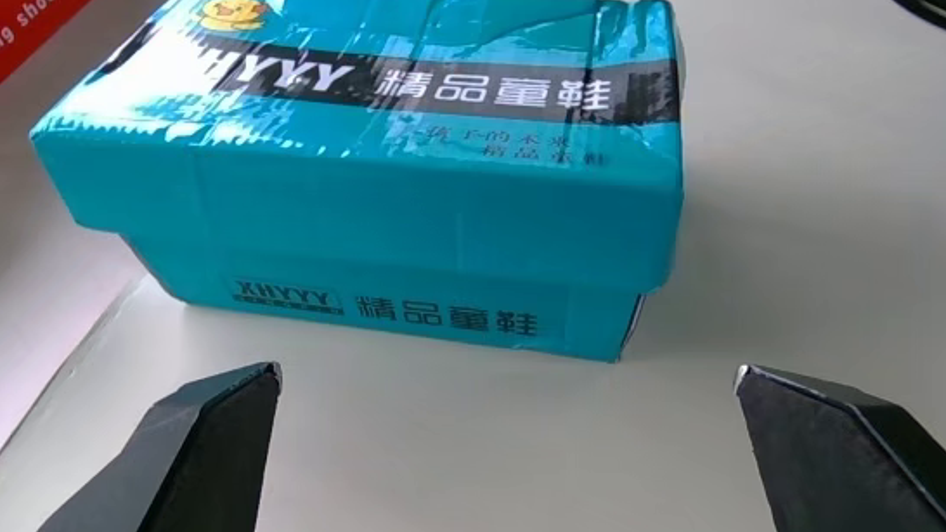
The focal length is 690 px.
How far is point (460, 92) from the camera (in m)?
0.217
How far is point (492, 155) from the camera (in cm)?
19.8
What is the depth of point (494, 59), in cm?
22.6
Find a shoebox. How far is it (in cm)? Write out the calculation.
Location: (368, 129)
Endpoints: (32, 148), (683, 182)
Span in the image = sqrt((683 - 32)^2 + (182 - 148)^2) = 652 px
Physical span ≈ 20.7 cm
Depth = focal length * physical span / span in the image = 690 * 20.7 / 652 = 21.9 cm
